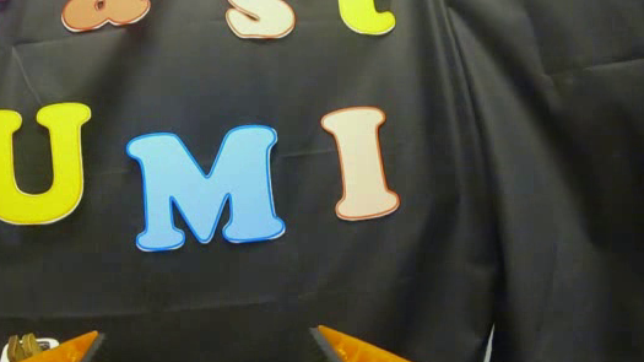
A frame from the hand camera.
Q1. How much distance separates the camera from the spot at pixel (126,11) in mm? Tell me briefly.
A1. About 800mm.

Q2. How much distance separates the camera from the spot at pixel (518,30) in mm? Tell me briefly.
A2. About 914mm.

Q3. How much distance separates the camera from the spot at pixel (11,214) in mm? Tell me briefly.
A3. About 662mm.

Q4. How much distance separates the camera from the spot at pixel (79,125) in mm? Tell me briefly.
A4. About 741mm.

